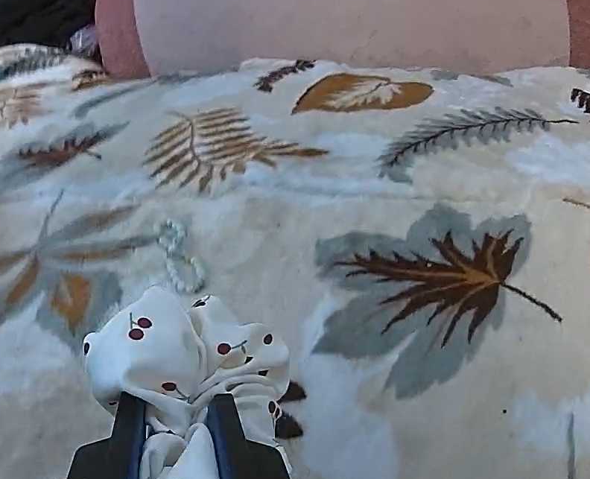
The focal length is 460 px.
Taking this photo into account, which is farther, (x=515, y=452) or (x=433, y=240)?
(x=433, y=240)

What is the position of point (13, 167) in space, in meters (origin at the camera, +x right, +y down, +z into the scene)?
(-0.284, -0.082, 0.404)

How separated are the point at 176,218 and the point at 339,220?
112 mm

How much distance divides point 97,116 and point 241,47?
237 millimetres

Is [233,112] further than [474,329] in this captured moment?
Yes

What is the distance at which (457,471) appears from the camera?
0.163m

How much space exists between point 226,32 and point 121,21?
0.174 metres

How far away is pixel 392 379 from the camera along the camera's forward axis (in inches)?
7.99

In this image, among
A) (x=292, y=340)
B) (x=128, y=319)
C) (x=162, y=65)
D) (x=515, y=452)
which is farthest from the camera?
(x=162, y=65)

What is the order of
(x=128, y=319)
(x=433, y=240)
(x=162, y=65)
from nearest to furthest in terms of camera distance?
(x=128, y=319) < (x=433, y=240) < (x=162, y=65)

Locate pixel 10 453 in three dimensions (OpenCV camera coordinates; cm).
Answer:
(-12.7, 9.9, 16.4)

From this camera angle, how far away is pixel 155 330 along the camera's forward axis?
110mm

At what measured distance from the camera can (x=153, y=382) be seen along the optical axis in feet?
0.336

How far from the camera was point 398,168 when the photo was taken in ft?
1.133

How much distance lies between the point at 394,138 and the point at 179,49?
38.8 centimetres

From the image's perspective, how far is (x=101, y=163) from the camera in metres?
0.377

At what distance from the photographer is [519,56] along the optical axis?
54.0cm

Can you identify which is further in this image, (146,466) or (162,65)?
(162,65)

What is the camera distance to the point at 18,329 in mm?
231

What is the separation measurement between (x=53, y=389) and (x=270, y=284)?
0.430ft

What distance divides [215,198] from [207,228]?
0.034 meters

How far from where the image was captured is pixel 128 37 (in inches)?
24.52

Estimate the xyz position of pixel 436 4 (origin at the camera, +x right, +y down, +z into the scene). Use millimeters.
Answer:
(206, -308, 535)
